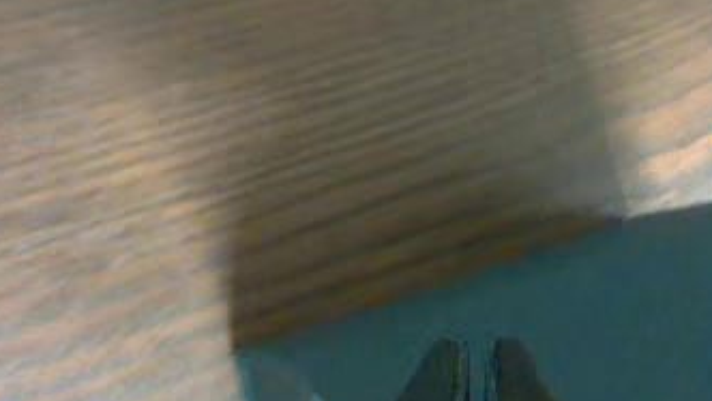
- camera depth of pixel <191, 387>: 26.5 cm
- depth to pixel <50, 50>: 26.0 cm
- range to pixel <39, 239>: 25.4 cm
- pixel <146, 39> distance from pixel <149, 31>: 0.3 cm
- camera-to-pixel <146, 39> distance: 27.2 cm
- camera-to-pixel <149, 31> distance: 27.2 cm
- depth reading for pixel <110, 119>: 26.5 cm
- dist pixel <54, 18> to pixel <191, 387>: 13.9 cm
